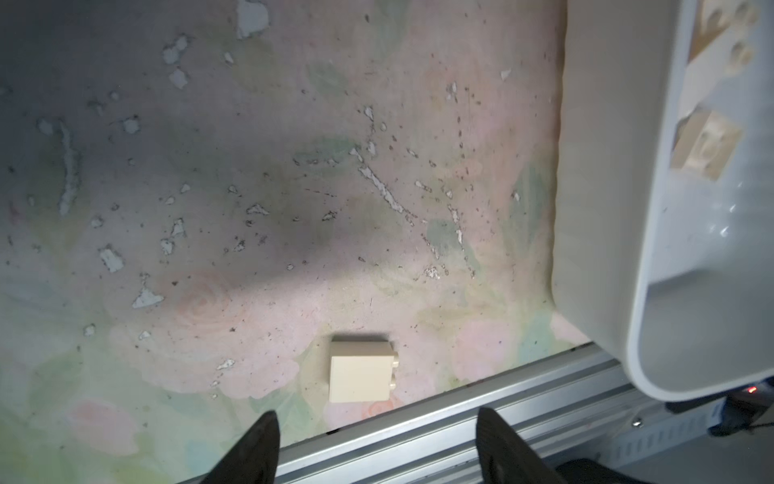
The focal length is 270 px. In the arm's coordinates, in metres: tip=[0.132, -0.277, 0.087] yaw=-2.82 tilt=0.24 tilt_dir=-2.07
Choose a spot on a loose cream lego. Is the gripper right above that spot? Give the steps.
Loose cream lego: pixel (361, 372)
Spot straight below the gripper: (353, 307)
Offset right in the image ~ 0.003 m
Offset up in the image ~ -0.034 m
Image right, in the arm's axes = (cos(yaw), sin(yaw)) = (cos(-2.82), sin(-2.82)) = (-0.949, -0.316)
Image up, in the arm's axes = (-sin(yaw), cos(yaw)) = (0.316, -0.949)
Move = offset right * image right + offset up * image up = 0.003 * (-0.949, -0.316) + (-0.034) * (0.316, -0.949) = (-0.014, 0.031) m
New position = tip + move = (0.132, -0.277) + (-0.014, 0.031) = (0.118, -0.246) m
Length of the move = sqrt((-0.014)**2 + 0.031**2) = 0.034 m
Lined up (within 0.02 m)? 0.034 >= 0.02, so no
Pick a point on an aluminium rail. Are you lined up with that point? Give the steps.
Aluminium rail: pixel (460, 422)
Spot straight below the gripper: (353, 307)
Offset right in the image ~ 0.080 m
Offset up in the image ~ -0.097 m
Image right, in the arm's axes = (cos(yaw), sin(yaw)) = (cos(-2.82), sin(-2.82)) = (-0.949, -0.316)
Image up, in the arm's axes = (-sin(yaw), cos(yaw)) = (0.316, -0.949)
Move = offset right * image right + offset up * image up = 0.080 * (-0.949, -0.316) + (-0.097) * (0.316, -0.949) = (-0.107, 0.067) m
New position = tip + move = (0.132, -0.277) + (-0.107, 0.067) = (0.025, -0.210) m
Length of the move = sqrt((-0.107)**2 + 0.067**2) = 0.126 m
Lined up (within 0.02 m)? 0.126 >= 0.02, so no
